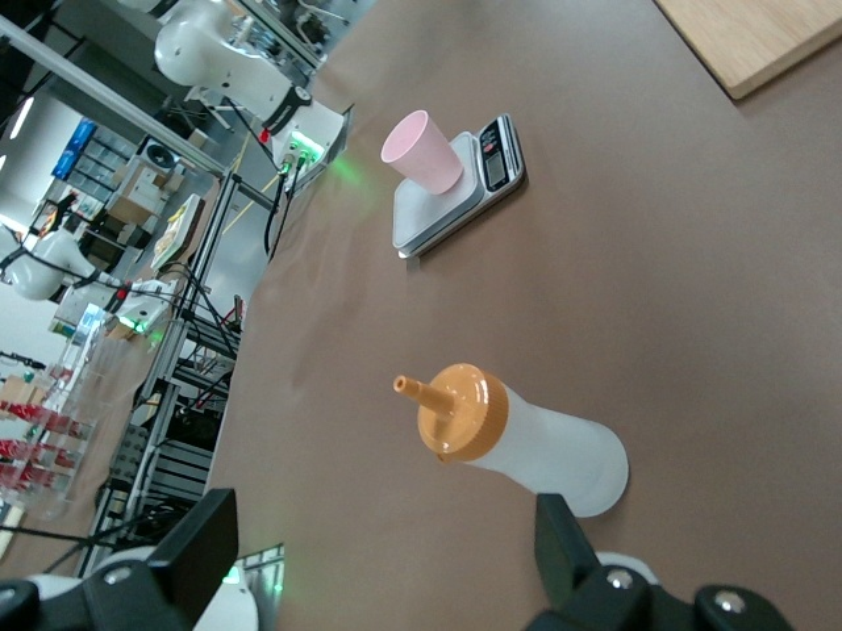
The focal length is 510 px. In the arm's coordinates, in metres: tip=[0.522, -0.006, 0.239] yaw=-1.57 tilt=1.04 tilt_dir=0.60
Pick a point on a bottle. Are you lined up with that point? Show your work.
Bottle: pixel (526, 434)
Spot straight below the gripper: (687, 596)
Gap right in the picture: about -0.018 m
Gap up in the picture: about 0.071 m
Picture right, in the arm's axes = (cos(yaw), sin(yaw)) = (cos(-1.57), sin(-1.57)) = (0.001, -1.000)
Picture up, in the arm's axes = (-sin(yaw), cos(yaw)) = (1.000, 0.001)
Move = gap right * picture right + gap up * picture up = -0.018 * (0.001, -1.000) + 0.071 * (1.000, 0.001) = (0.071, 0.018) m
Goal = tip + move = (0.522, -0.006) + (0.071, 0.018) = (0.593, 0.012) m
Distance to move = sqrt(0.071^2 + 0.018^2) = 0.073 m
Lined up (within 0.02 m)? 0.073 >= 0.02, so no
